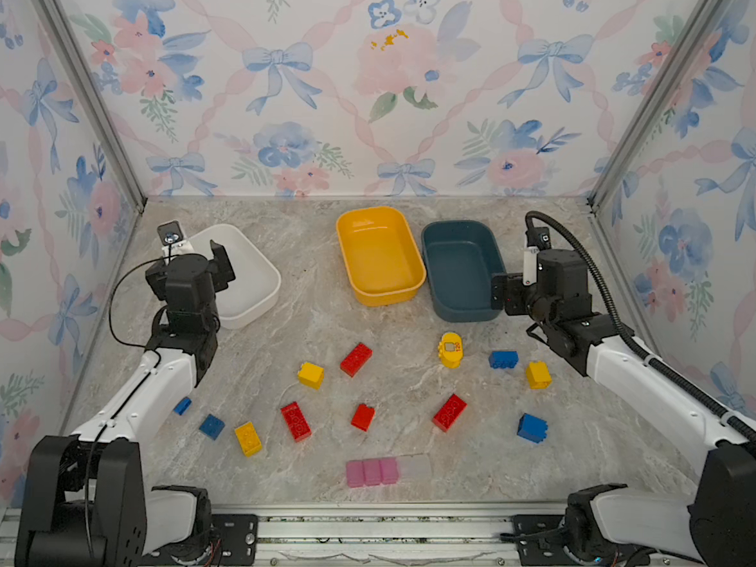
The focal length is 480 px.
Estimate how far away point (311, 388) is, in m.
0.91
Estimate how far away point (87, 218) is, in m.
1.04
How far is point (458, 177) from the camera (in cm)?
122.3
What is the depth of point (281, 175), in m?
1.21
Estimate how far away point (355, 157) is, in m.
1.17
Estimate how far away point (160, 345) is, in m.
0.63
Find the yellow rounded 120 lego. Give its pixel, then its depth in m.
(451, 343), 0.945 m
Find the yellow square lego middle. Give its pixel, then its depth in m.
(310, 375), 0.909 m
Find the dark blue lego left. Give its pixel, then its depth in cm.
(212, 426), 85.8 cm
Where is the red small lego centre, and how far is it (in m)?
(364, 414), 0.881 m
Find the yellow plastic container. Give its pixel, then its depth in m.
(380, 252), 1.167 m
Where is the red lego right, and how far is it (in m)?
(454, 404), 0.880 m
